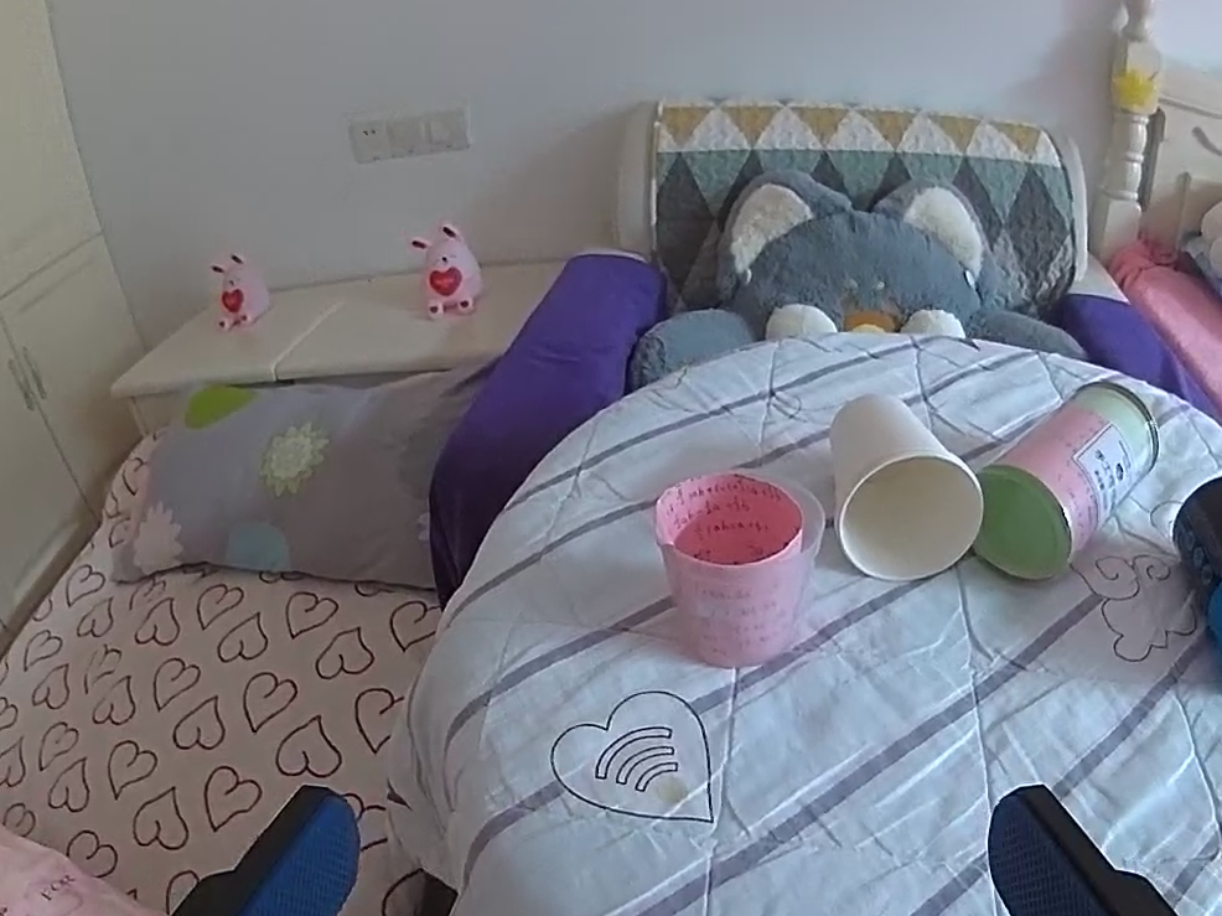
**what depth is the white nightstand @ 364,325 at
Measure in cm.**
126.2

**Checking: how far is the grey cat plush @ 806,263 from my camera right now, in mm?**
976

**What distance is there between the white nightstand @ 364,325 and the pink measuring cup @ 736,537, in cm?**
116.4

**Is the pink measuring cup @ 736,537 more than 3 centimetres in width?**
Yes

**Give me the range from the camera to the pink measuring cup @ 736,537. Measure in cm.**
35.4

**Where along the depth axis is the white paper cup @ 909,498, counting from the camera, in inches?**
14.2

